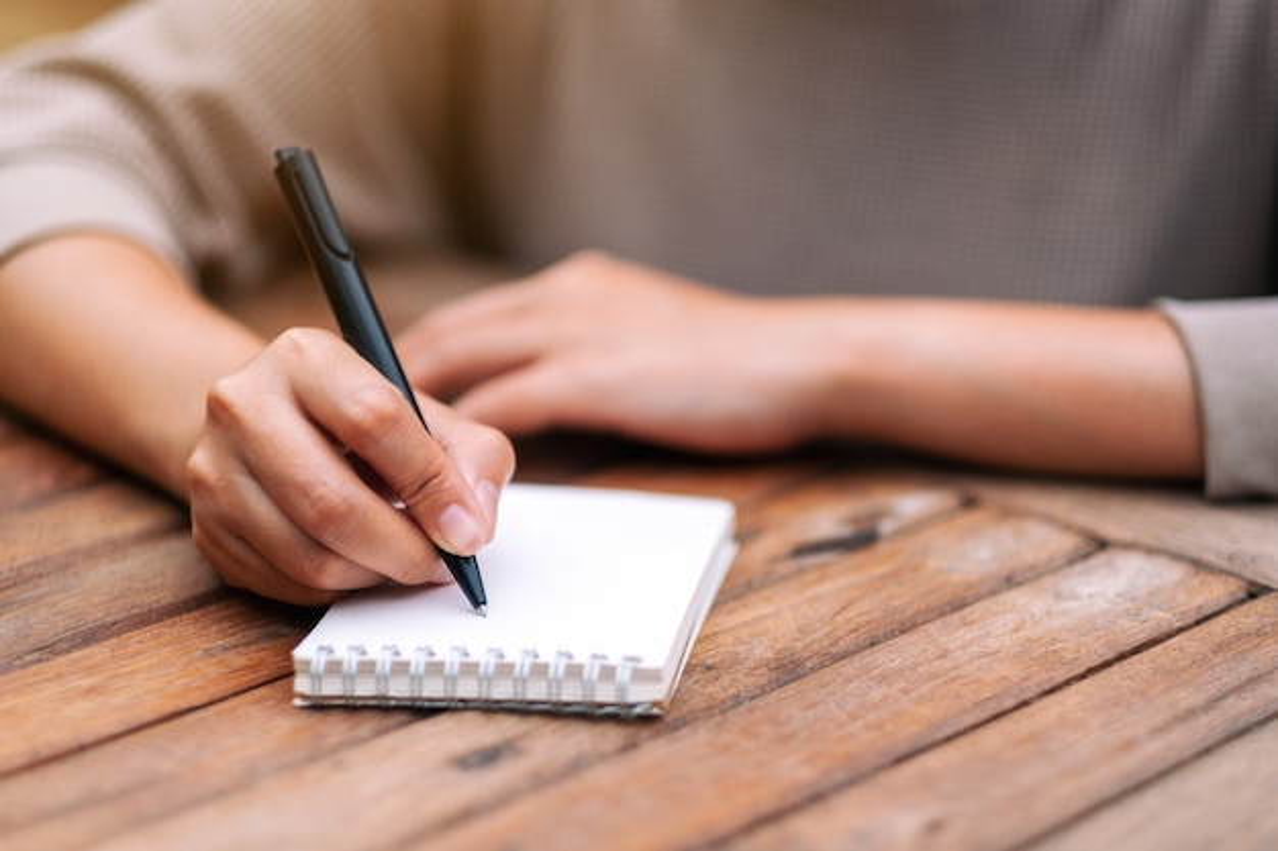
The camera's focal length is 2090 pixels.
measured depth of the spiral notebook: 53.7 cm.
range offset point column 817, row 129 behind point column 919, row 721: 30.4 cm.
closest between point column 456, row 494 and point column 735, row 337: Point column 456, row 494.
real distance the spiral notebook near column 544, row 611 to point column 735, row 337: 17.9 cm.
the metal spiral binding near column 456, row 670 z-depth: 51.1 cm.
